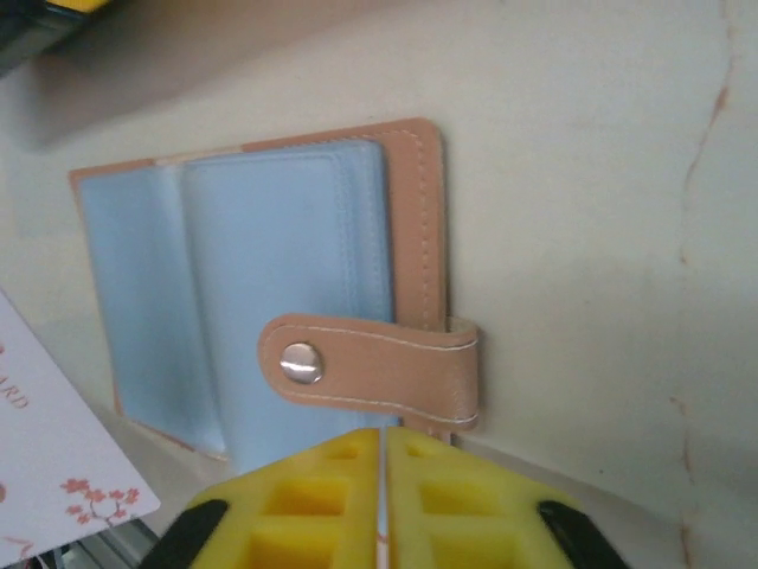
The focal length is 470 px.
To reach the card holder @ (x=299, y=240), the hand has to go left.
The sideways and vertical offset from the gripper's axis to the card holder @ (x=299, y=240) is 2.0 cm to the left and 3.1 cm up.
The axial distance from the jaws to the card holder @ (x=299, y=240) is 3.7 cm.
